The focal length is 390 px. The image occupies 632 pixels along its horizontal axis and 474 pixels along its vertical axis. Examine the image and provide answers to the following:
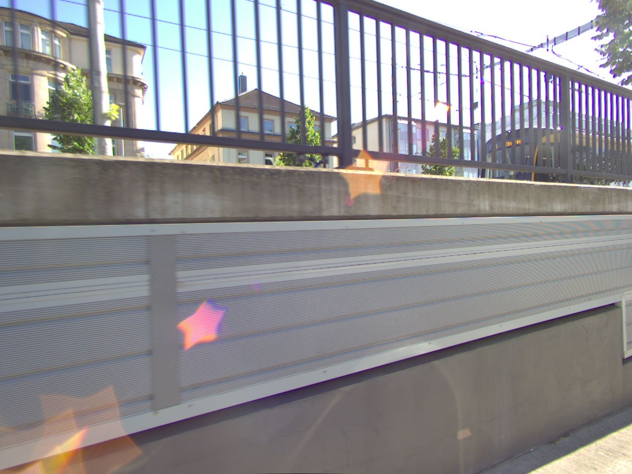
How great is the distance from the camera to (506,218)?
2.77 meters

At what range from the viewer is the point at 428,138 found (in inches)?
103

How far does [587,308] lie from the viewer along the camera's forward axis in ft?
11.3

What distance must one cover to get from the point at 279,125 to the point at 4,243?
1284 mm

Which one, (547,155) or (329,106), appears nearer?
(329,106)

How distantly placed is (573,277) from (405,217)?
185 centimetres

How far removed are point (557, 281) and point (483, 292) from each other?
2.97ft

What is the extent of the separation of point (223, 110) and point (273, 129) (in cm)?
28

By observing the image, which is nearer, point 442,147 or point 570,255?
point 442,147

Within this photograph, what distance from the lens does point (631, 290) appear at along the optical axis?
3.86m

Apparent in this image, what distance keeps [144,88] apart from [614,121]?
4.55 metres

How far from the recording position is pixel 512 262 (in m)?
2.77

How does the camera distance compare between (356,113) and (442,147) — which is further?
(442,147)

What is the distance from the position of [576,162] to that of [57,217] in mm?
4250

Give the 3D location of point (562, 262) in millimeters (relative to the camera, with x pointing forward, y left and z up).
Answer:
(3155, -1951, -195)

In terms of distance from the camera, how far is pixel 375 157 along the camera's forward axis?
2.38 m

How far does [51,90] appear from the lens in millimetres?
1523

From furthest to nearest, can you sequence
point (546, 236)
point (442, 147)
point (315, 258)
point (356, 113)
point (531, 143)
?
point (531, 143)
point (546, 236)
point (442, 147)
point (356, 113)
point (315, 258)

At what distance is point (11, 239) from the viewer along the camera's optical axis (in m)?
1.28

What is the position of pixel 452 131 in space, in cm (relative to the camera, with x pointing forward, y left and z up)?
(276, -96, 71)

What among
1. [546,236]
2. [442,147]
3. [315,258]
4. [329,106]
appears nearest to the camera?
[315,258]

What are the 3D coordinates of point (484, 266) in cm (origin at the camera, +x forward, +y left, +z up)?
(261, -111, -19)

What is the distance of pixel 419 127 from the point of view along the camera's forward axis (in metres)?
2.60
